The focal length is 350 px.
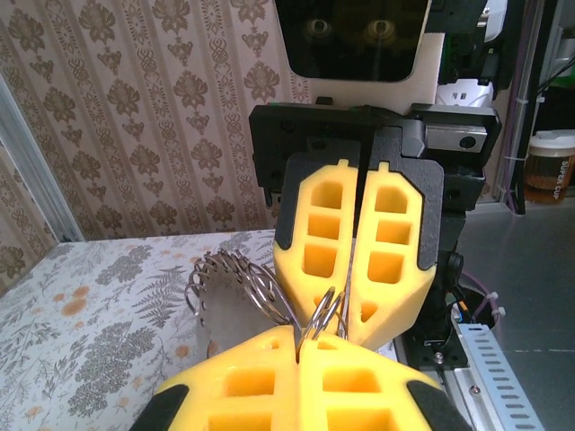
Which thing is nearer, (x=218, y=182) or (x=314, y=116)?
(x=314, y=116)

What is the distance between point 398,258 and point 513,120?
69.0cm

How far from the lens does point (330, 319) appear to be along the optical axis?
102mm

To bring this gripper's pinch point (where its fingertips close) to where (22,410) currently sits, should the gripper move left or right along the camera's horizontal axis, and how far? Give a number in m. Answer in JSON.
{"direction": "left", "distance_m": 0.348}

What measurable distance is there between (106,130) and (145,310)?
0.399 meters

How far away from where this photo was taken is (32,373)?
498mm

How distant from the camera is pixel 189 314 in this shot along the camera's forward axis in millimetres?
566

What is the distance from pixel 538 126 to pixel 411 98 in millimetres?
719

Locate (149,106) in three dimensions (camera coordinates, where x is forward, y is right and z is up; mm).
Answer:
(703, -285, 222)

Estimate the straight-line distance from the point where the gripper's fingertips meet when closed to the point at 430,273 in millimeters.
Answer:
49

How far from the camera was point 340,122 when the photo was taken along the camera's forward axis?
0.452ft

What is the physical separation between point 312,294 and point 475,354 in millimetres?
434

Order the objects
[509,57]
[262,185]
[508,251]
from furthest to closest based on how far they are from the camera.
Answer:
[508,251] → [509,57] → [262,185]

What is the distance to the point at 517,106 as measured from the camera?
0.636 m

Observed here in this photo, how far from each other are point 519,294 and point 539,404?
17.8 centimetres

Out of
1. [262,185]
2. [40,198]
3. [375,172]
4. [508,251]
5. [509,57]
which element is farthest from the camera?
[40,198]

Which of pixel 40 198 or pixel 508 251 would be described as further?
pixel 40 198

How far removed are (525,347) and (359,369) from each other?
1.610 feet

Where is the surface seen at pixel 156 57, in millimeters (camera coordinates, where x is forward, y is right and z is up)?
(653, -251, 299)

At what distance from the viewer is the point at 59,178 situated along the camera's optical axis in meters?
0.805

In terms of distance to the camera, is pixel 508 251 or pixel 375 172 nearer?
pixel 375 172

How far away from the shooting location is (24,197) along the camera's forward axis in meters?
0.774

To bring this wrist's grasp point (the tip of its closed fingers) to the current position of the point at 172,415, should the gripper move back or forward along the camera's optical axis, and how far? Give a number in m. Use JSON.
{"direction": "back", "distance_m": 0.038}

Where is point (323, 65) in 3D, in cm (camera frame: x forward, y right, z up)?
(12.6, 1.2, 5.5)

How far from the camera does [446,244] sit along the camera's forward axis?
16.7cm

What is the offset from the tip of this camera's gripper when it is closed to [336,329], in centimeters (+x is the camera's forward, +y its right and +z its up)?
(1.1, 1.2, 0.1)

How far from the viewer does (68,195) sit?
82.8 cm
